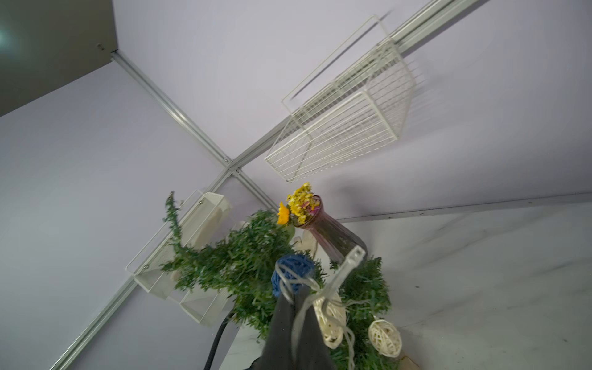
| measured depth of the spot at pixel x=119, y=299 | 61.9 cm |
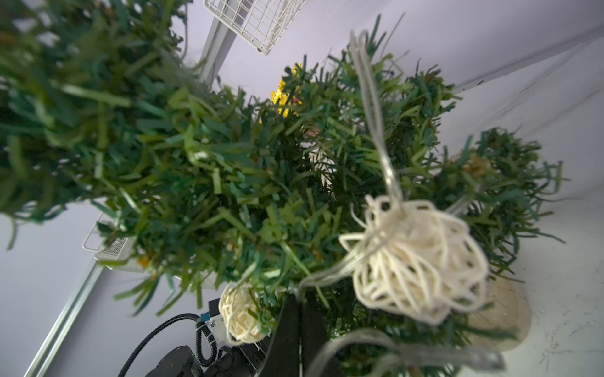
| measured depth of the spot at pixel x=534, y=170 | 9.8 cm |
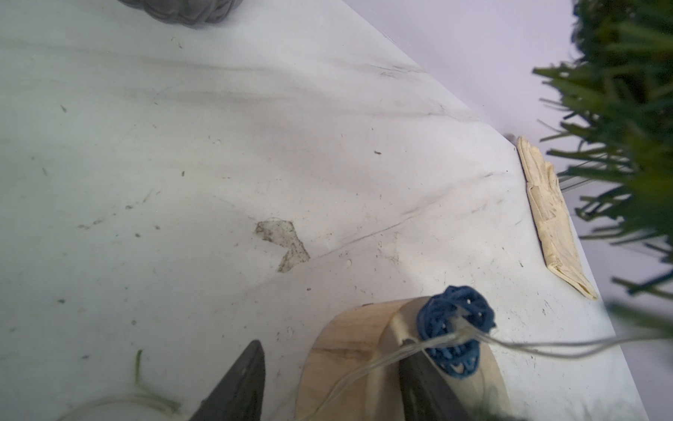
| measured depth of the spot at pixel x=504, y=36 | 33.7 cm |
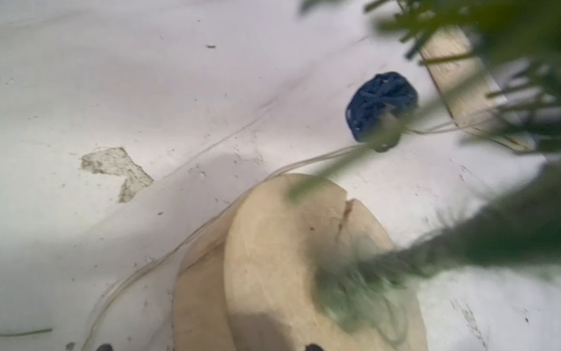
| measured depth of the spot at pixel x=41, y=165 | 12.3 cm |
